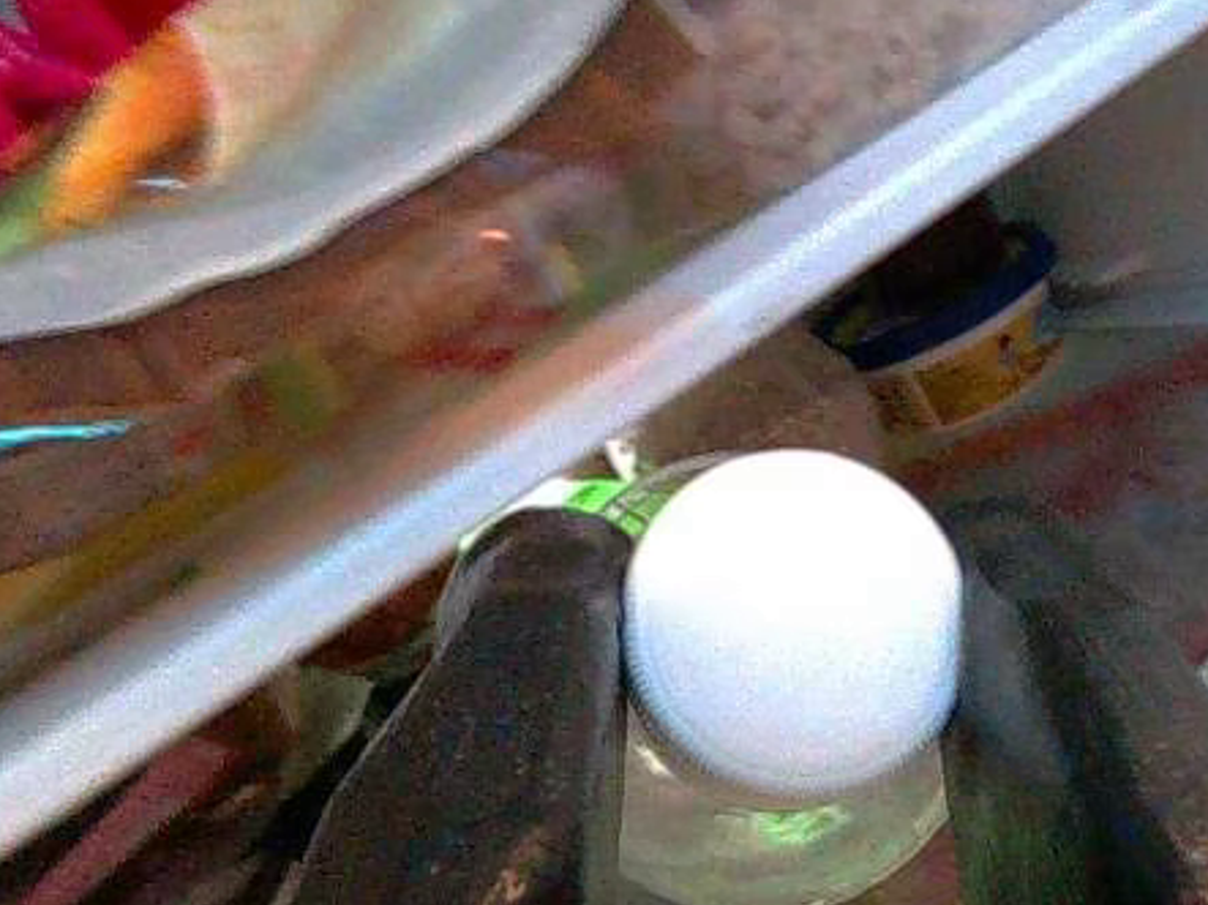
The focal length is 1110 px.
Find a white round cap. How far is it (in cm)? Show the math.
Pixel: (792, 584)
Edges: (792, 451), (792, 800)
Apparent span = 800 - 451 = 349 px
Real span: about 2.8 cm
Depth = focal length * real span / apparent span = 1110 * 2.8 / 349 = 8.9 cm
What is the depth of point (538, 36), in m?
0.103
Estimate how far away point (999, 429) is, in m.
0.452
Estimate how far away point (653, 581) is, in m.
0.088
